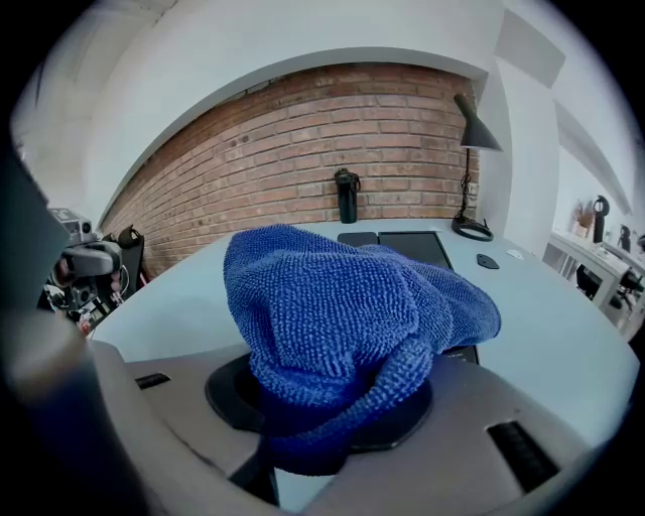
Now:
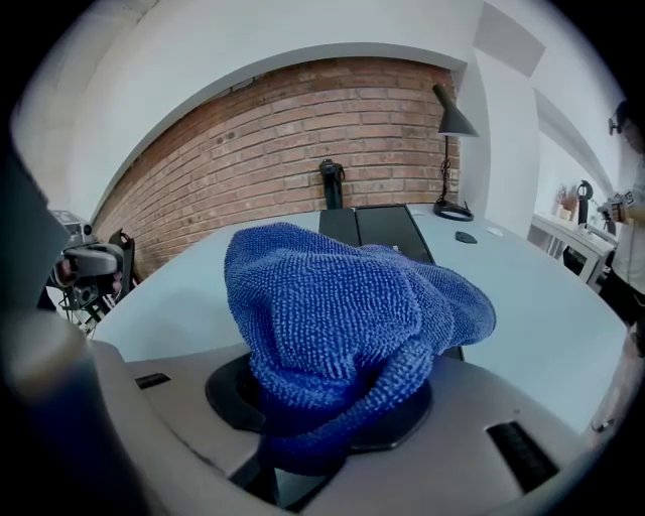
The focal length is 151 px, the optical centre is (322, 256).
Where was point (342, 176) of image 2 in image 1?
[357, 187]
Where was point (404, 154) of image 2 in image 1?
[423, 166]
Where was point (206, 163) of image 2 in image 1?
[218, 166]
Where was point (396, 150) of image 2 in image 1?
[414, 161]
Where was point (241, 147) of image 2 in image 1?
[255, 152]
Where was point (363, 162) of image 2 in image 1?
[380, 173]
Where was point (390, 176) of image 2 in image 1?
[407, 189]
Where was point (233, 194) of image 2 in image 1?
[244, 198]
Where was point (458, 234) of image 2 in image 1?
[479, 257]
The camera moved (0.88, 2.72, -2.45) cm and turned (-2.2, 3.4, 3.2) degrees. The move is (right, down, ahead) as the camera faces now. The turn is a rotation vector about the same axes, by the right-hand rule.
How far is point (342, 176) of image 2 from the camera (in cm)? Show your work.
Same point in image 1: (357, 187)
Lens distortion: small
Corrected for the turn = (357, 187) rotated by (2.2, -3.4, -3.2) degrees = (344, 179)
Parallax in y = 179 - 176 = 3 px, too small to triangulate
Depth ≈ 56.5 cm
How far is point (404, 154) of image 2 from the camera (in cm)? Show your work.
Same point in image 1: (423, 166)
Lens distortion: too large to triangulate
Depth ≈ 53.3 cm
